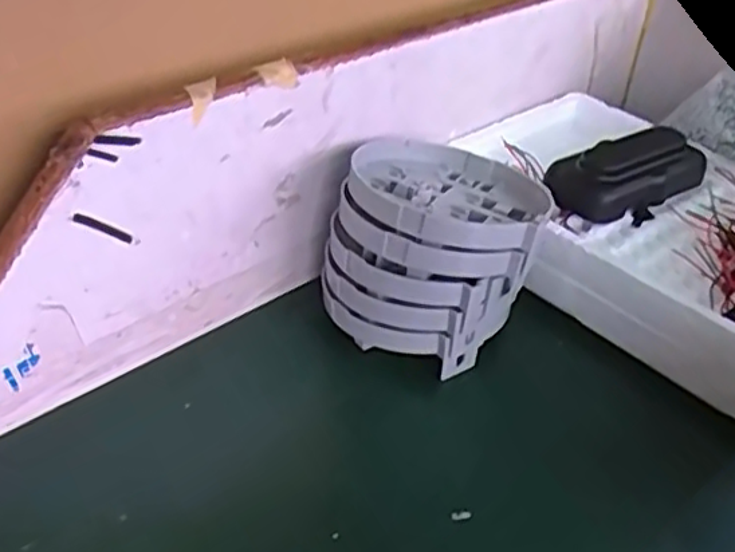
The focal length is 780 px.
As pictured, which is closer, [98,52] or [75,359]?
[98,52]

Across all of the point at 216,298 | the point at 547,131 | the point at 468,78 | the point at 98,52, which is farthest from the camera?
the point at 547,131

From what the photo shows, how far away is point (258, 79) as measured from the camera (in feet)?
1.23

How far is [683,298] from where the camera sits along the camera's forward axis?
15.60 inches

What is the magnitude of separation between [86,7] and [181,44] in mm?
107

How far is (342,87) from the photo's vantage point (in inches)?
16.24

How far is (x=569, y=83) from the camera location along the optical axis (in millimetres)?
571

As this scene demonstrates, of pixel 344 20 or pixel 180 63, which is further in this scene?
pixel 344 20

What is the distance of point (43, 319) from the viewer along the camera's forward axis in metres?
0.34

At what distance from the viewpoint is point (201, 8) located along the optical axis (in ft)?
1.22

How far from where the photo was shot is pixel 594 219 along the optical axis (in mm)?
450

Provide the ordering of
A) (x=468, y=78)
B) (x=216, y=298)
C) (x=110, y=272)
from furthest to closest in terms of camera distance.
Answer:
(x=468, y=78) > (x=216, y=298) > (x=110, y=272)

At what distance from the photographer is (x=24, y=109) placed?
0.32 metres

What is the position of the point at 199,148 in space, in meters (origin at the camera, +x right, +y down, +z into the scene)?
(-0.078, -0.059, 0.360)

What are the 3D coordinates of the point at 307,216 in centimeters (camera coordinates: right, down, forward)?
(-3.4, -3.4, 43.7)

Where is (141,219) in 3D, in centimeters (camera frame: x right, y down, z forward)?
(-10.4, -2.6, 35.8)

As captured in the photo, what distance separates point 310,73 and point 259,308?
136mm

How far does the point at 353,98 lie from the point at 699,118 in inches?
10.24

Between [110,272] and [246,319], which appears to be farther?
[246,319]

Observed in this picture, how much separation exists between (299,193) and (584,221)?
0.552 feet

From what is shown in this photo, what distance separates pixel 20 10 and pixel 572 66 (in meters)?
0.43

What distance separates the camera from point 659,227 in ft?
1.50

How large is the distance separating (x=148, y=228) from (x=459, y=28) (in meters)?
0.22
